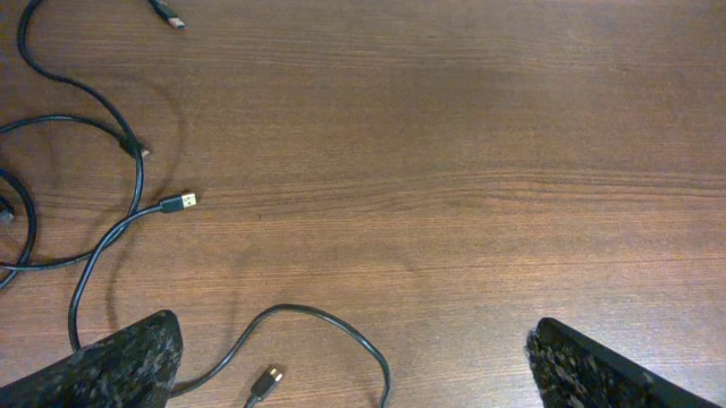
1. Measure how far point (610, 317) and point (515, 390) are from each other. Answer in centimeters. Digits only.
13.1
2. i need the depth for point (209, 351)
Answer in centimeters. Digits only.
33.1
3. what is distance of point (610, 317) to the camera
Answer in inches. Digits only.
15.1
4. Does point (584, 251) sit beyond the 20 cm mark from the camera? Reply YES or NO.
YES
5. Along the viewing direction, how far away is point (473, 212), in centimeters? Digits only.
39.6
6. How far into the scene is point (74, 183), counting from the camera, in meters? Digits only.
0.355
